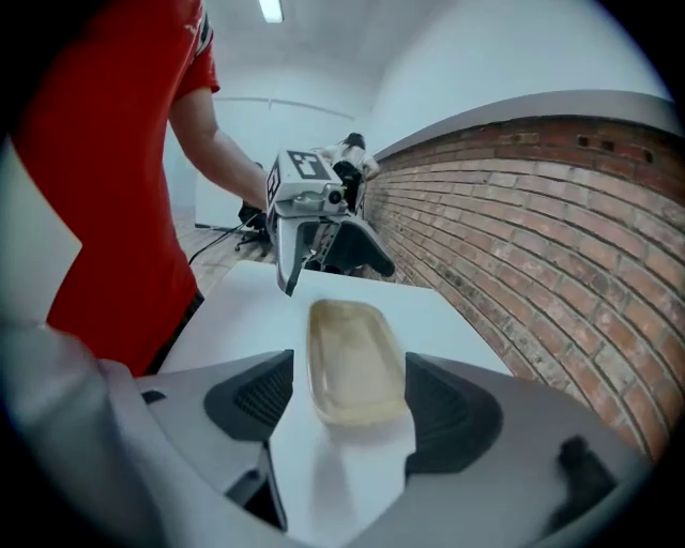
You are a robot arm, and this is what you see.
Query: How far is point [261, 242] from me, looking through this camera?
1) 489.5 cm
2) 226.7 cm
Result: 2
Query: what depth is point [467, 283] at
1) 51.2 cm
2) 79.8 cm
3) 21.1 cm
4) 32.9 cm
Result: 1
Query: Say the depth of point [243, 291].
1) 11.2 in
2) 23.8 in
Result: 1
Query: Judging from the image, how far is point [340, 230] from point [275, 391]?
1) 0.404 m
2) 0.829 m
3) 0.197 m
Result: 3
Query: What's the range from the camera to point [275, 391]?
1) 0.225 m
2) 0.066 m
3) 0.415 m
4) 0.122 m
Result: 2
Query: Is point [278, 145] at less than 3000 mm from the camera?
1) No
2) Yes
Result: 2
